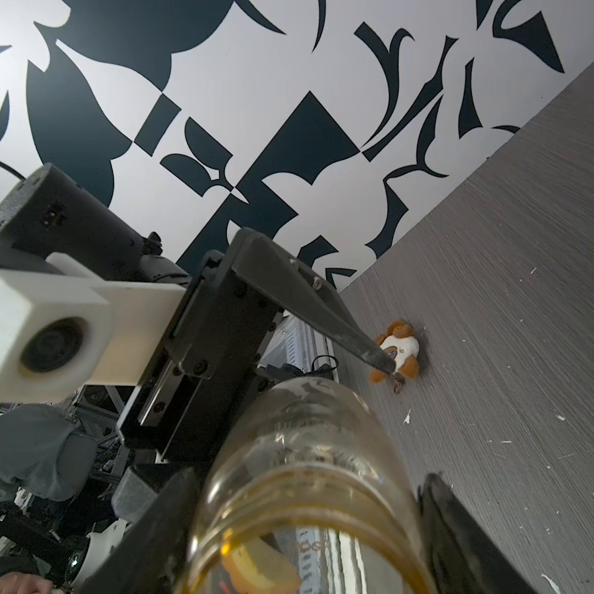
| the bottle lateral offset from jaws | Left 0.1 inches. |
